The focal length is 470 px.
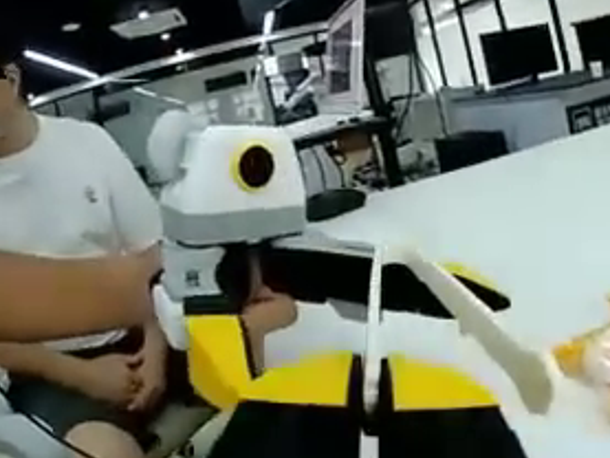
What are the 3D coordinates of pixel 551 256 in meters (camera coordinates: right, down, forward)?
(0.201, 0.029, 0.345)

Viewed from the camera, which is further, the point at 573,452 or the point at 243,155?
the point at 243,155

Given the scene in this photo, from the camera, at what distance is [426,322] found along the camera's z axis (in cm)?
31.4

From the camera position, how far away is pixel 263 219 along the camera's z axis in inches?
9.86

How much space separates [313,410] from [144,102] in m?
5.389

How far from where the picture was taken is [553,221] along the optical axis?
41.6cm

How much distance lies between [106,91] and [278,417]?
5.525 m

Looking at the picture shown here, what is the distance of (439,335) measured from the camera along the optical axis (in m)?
0.292

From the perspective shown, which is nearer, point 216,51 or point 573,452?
point 573,452

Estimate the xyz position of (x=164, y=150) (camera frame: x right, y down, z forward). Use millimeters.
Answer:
(-79, -41, 246)

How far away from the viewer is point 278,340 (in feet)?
1.145

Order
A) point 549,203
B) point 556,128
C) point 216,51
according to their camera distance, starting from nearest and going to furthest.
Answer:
point 549,203 < point 556,128 < point 216,51

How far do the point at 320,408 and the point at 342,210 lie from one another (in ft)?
1.973

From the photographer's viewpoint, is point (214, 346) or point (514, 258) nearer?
point (214, 346)

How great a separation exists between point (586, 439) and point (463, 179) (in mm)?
587

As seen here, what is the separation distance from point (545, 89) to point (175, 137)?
2.441 metres

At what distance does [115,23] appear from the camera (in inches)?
176.29

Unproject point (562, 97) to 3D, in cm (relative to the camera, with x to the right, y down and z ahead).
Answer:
(122.6, -59.4, 190.1)

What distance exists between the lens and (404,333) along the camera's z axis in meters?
0.309

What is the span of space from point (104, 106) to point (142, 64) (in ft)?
2.155

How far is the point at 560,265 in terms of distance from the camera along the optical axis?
0.326 m

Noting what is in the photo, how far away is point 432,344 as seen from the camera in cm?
28.2

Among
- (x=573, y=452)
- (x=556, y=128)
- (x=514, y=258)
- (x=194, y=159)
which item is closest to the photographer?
(x=573, y=452)
